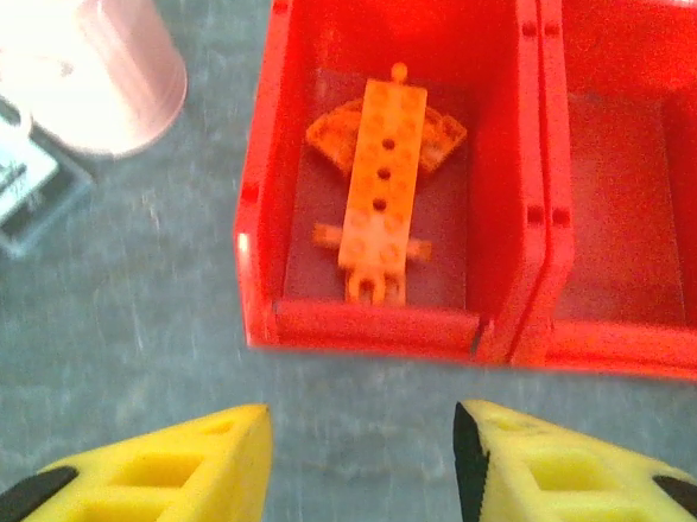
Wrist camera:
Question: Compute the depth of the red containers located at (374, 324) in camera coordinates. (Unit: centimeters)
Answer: 20.6 centimeters.

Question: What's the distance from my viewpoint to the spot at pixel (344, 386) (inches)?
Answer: 9.5 inches.

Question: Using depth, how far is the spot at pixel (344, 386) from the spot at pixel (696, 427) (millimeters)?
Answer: 184 millimeters.

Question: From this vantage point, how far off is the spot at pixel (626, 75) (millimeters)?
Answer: 264 millimeters.

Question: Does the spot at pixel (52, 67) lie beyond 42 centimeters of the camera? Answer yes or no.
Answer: No.

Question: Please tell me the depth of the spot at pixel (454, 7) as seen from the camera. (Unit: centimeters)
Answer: 22.6 centimeters.

